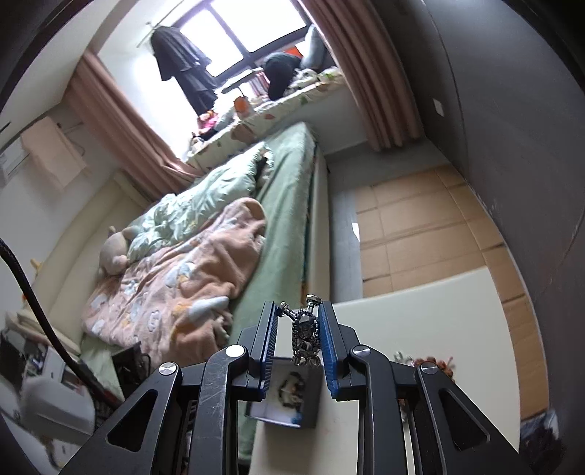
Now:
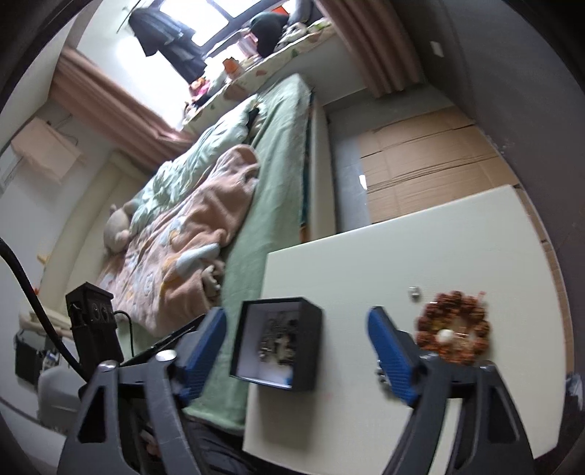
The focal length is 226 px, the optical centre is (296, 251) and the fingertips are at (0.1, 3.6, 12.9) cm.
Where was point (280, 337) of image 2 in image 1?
[284, 386]
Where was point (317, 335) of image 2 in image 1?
[320, 384]
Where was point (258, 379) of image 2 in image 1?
[266, 418]
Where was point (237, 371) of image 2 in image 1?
[250, 410]
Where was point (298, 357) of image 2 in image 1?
[304, 402]
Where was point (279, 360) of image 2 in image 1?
[283, 404]
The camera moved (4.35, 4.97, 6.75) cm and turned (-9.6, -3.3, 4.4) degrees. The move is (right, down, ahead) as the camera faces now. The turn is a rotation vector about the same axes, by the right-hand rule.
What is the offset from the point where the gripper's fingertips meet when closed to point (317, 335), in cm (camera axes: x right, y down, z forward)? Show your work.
Same point in image 1: (320, 384)
Lens distortion: too large to triangulate
Depth by eye: about 28.1 cm
Right of the camera: about 2.9 cm
Down from the camera: about 11.1 cm
From the fingertips = (right, down, depth) - fingertips = (2.9, 11.1, 28.1) - (0.1, 3.6, 12.9) = (2.8, 7.5, 15.2) cm
Would closing now pinch that exact spot? no
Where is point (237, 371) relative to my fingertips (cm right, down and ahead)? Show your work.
Same point in image 1: (250, 410)
Lens distortion: noticeable, but triangulation still works here
Corrected for the turn = (250, 410) rotated by (9.6, 3.3, -4.4) degrees = (277, 360)
Parallax in x = 277 - 237 = 40 px
Pixels from centre = 277 - 296 = -19 px
Depth = (focal length * move right - pixels from centre * move ahead) / parallax = (226 * 4.35 - (-19) * 6.75) / 40 = (983.1 - (-128.25)) / 40 = 1111.35 / 40 = 27.8 cm
Right of the camera: about -8.2 cm
Down from the camera: about 16.9 cm
From the fingertips = (right, down, depth) - fingertips = (-8.2, 16.9, 27.8) - (0.1, 3.6, 12.9) = (-8.3, 13.3, 14.9) cm
Would closing now pinch that exact spot? no
